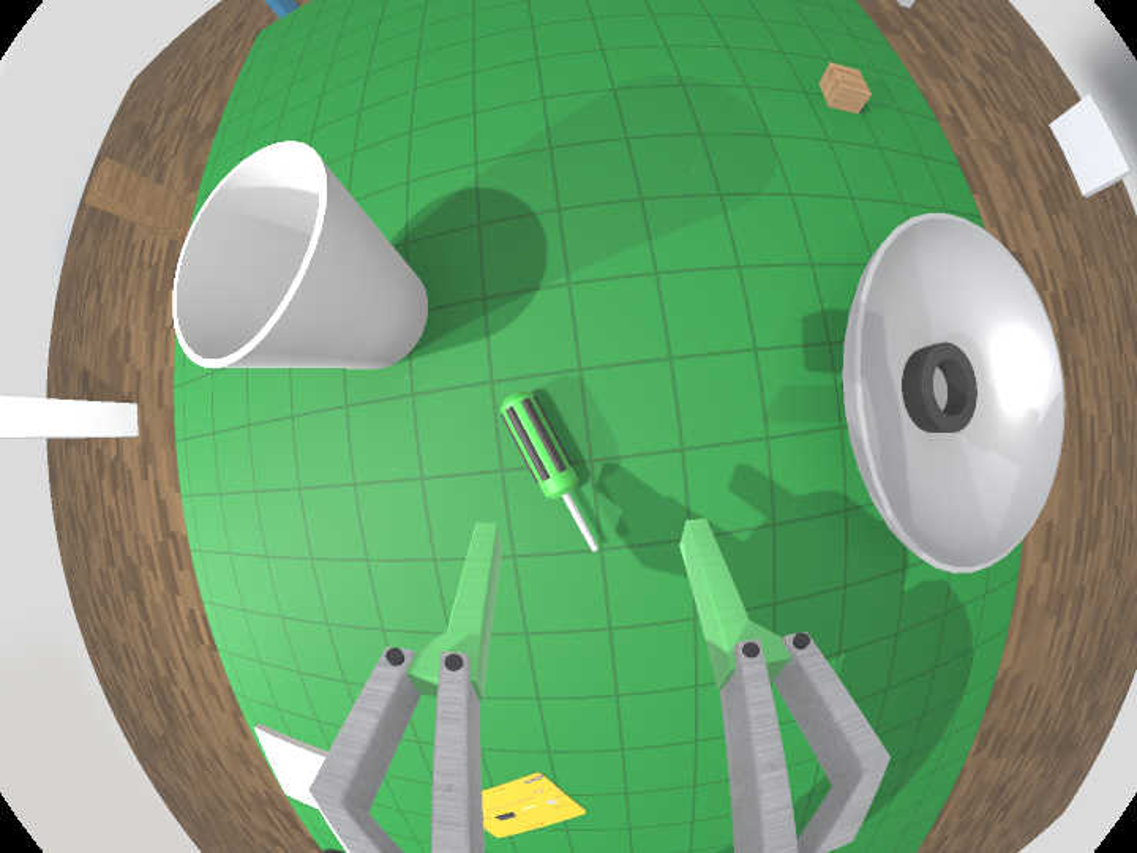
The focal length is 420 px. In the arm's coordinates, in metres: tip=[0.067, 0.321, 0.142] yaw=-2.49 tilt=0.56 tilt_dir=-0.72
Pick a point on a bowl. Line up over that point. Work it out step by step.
Bowl: pixel (1005, 439)
Going straight down, the gripper lands at: (599, 500)
Offset right in the image ≈ 0.262 m
Offset up in the image ≈ 0.027 m
Image right, in the arm's axes = (cos(yaw), sin(yaw)) = (cos(-2.49), sin(-2.49)) = (-0.795, -0.606)
Image up, in the arm's axes = (-sin(yaw), cos(yaw)) = (0.606, -0.795)
Move = offset right × image right + offset up × image up = 0.262 × (-0.795, -0.606) + 0.027 × (0.606, -0.795) = (-0.192, -0.180) m
New position = tip + move = (0.067, 0.321) + (-0.192, -0.180) = (-0.125, 0.141) m
Distance to move = √((-0.192)² + (-0.180)²) = 0.263 m
Already lined up (within 0.02 m)? 0.263 ≥ 0.02, so no
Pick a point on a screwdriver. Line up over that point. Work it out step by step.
Screwdriver: pixel (542, 452)
Going straight down, the gripper lands at: (599, 500)
Offset right in the image ≈ -0.026 m
Offset up in the image ≈ 0.025 m
Image right, in the arm's axes = (cos(yaw), sin(yaw)) = (cos(-2.49), sin(-2.49)) = (-0.795, -0.606)
Image up, in the arm's axes = (-sin(yaw), cos(yaw)) = (0.606, -0.795)
Move = offset right × image right + offset up × image up = -0.026 × (-0.795, -0.606) + 0.025 × (0.606, -0.795) = (0.036, -0.004) m
New position = tip + move = (0.067, 0.321) + (0.036, -0.004) = (0.103, 0.317) m
Distance to move = √(0.036² + (-0.004)²) = 0.036 m
Already lined up (within 0.02 m)? 0.036 ≥ 0.02, so no
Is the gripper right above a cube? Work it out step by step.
Cube: pixel (844, 89)
Going straight down, the gripper lands at: (599, 500)
Offset right in the image ≈ 0.167 m
Offset up in the image ≈ 0.256 m
Image right, in the arm's axes = (cos(yaw), sin(yaw)) = (cos(-2.49), sin(-2.49)) = (-0.795, -0.606)
Image up, in the arm's axes = (-sin(yaw), cos(yaw)) = (0.606, -0.795)
Move = offset right × image right + offset up × image up = 0.167 × (-0.795, -0.606) + 0.256 × (0.606, -0.795) = (0.022, -0.305) m
New position = tip + move = (0.067, 0.321) + (0.022, -0.305) = (0.089, 0.016) m
Distance to move = √(0.022² + (-0.305)²) = 0.306 m
Lined up (within 0.02 m)? 0.306 ≥ 0.02, so no
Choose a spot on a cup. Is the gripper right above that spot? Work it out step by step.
Cup: pixel (262, 258)
Going straight down, the gripper lands at: (599, 500)
Offset right in the image ≈ -0.156 m
Offset up in the image ≈ 0.118 m
Image right, in the arm's axes = (cos(yaw), sin(yaw)) = (cos(-2.49), sin(-2.49)) = (-0.795, -0.606)
Image up, in the arm's axes = (-sin(yaw), cos(yaw)) = (0.606, -0.795)
Move = offset right × image right + offset up × image up = -0.156 × (-0.795, -0.606) + 0.118 × (0.606, -0.795) = (0.196, 0.001) m
New position = tip + move = (0.067, 0.321) + (0.196, 0.001) = (0.263, 0.322) m
Distance to move = √(0.196² + 0.001²) = 0.196 m
Lined up (within 0.02 m)? 0.196 ≥ 0.02, so no
